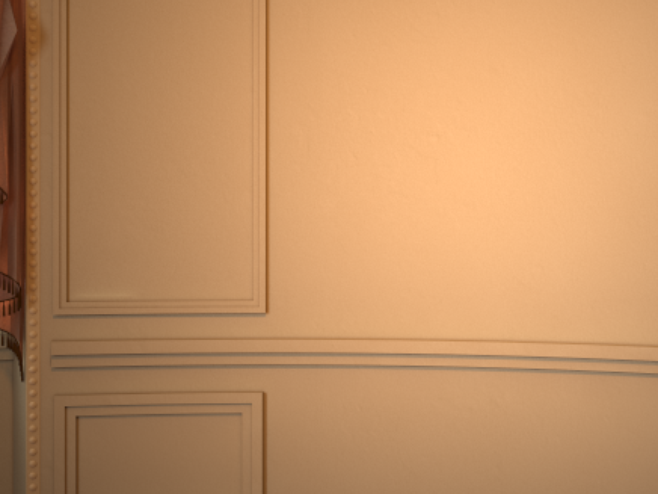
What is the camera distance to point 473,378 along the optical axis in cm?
445

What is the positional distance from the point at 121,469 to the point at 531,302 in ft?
4.86

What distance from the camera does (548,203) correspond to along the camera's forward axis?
435 cm

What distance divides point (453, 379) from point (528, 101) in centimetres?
96

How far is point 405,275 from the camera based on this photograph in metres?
4.50

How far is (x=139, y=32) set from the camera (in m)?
4.55

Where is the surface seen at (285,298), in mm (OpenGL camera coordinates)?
(-142, -173, -4569)

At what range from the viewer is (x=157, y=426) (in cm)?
460

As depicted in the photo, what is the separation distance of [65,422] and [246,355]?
2.06 feet

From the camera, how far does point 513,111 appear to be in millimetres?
4380

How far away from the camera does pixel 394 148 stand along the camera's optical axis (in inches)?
177

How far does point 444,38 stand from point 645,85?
693mm

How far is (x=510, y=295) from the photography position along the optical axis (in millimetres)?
4405

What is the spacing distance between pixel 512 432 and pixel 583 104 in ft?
3.63

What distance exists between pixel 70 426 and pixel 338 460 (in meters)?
0.90

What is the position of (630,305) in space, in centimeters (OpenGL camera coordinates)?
(97, -19, -426)

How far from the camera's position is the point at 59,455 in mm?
4549

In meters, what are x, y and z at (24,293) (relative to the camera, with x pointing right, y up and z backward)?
(-1.00, -0.15, -4.58)
